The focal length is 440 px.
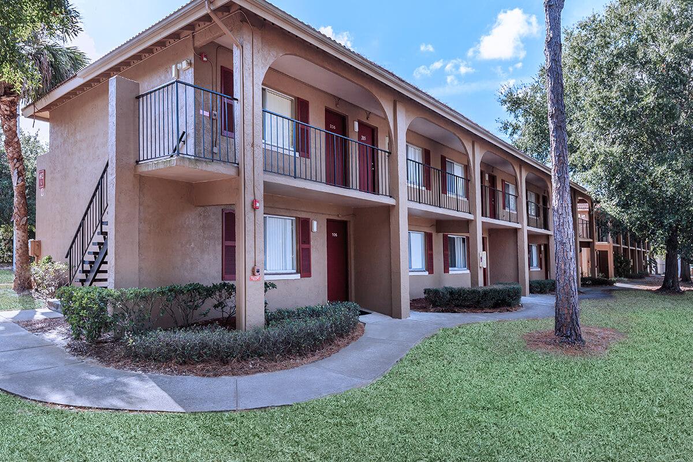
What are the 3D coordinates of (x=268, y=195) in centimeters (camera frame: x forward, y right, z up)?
(1017, -180, 82)

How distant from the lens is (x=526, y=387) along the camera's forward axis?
5.77 meters

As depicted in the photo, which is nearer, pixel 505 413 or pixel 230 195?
pixel 505 413

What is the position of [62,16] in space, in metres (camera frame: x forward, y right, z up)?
(9.63, -6.20, 4.69)

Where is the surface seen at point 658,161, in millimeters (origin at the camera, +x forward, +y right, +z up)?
(16344, 11545, 2579)

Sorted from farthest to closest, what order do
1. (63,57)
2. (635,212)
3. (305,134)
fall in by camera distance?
(635,212) > (63,57) > (305,134)

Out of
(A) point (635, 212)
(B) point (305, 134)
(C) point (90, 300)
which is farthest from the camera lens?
(A) point (635, 212)

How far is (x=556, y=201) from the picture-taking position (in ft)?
27.9

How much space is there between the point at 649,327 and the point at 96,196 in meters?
12.8

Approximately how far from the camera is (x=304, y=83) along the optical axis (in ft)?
35.4

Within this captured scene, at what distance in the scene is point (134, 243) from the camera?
25.3ft

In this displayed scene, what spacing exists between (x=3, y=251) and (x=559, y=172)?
1337 inches

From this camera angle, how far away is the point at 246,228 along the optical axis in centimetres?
738

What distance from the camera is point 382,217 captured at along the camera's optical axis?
463 inches

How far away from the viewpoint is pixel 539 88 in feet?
93.1

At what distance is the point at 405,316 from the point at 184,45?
7.84 metres

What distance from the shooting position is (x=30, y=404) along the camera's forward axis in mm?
4648

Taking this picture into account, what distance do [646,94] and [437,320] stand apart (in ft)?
41.5

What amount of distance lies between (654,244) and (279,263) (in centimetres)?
1846

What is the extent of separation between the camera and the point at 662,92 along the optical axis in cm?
1612

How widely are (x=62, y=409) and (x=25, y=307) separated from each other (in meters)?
7.55

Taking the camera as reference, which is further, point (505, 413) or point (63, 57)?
point (63, 57)

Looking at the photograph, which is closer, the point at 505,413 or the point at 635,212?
the point at 505,413
